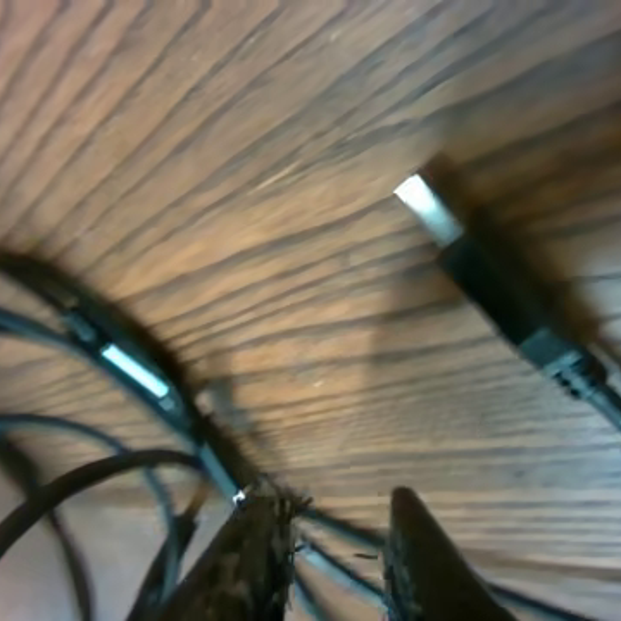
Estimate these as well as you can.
whats the distance gripper tips -> the silver-tipped plug at pixel 478,268
A. 9.6 centimeters B. 4.8 centimeters
Answer: B
